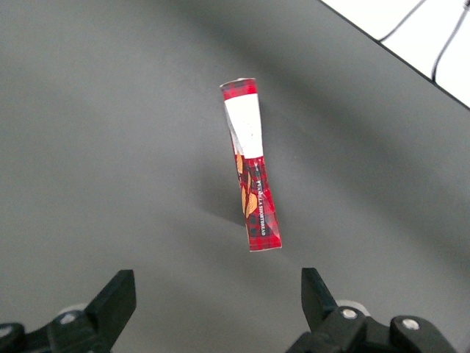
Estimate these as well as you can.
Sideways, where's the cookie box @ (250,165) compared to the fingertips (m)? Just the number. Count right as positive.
+0.029
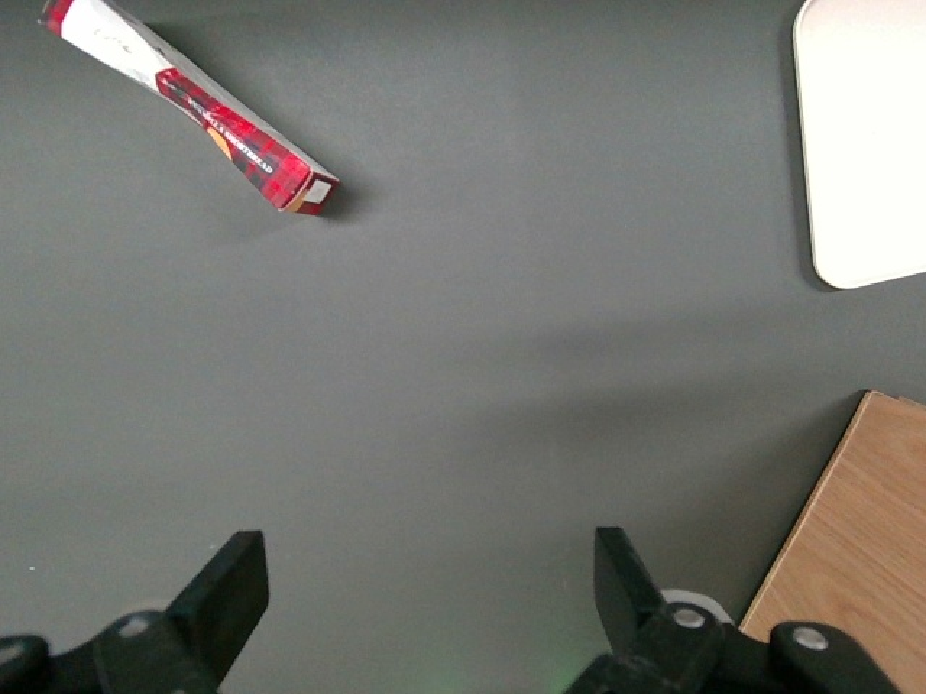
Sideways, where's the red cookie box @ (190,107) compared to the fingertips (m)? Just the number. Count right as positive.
-0.189
